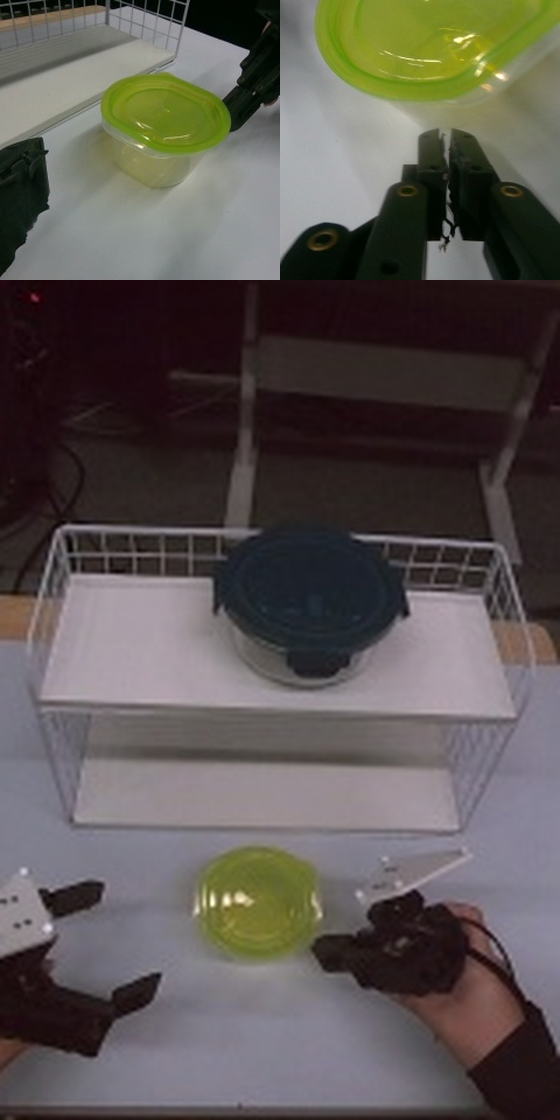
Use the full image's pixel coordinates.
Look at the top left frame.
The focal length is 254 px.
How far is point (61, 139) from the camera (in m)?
0.249
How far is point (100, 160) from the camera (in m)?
0.237
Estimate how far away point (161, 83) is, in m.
0.239
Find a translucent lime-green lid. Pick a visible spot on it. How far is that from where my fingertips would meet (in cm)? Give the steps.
Where the fingertips would meet: pixel (167, 157), depth ≈ 11.4 cm
Translucent lime-green lid: pixel (165, 111), depth ≈ 22.6 cm
Forward = object depth - fingertip depth = 22.6 - 11.4 = 11.2 cm
Right of the fingertips ≈ 0.7 cm
Down from the fingertips ≈ -3.3 cm
Total distance = sqrt(forward^2 + right^2 + down^2) = sqrt(11.2^2 + 0.7^2 + (-3.3)^2) = 11.7 cm
